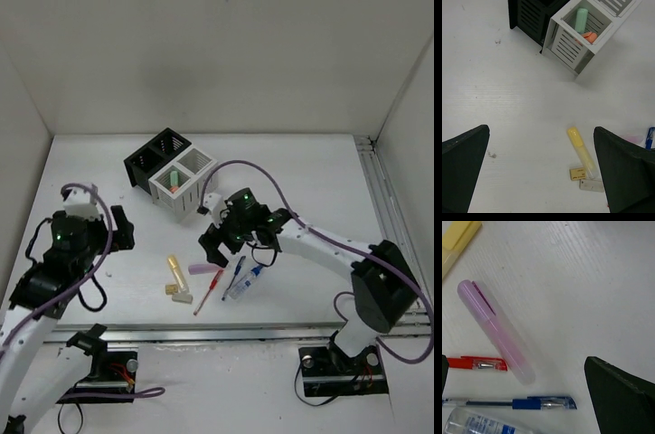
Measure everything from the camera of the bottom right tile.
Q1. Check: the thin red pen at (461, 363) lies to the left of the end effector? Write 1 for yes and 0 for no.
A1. 1

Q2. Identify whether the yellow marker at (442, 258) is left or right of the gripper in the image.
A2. Left

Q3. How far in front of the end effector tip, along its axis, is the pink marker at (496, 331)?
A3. 7.3 cm

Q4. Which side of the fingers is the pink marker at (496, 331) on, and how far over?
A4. Left: 1.9 cm

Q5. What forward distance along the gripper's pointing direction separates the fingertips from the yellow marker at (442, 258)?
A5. 12.1 cm

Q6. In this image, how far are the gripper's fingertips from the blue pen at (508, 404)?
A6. 11.1 cm

